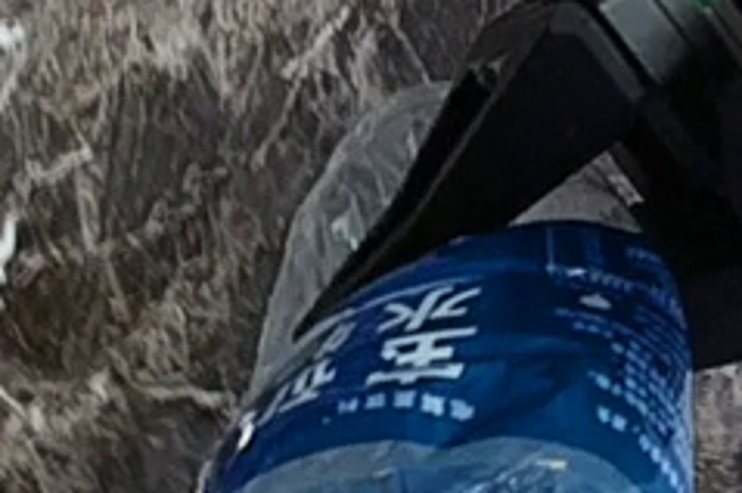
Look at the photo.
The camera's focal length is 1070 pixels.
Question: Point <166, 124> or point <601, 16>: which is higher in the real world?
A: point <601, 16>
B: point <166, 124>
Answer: A

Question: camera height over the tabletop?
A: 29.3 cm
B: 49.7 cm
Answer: A

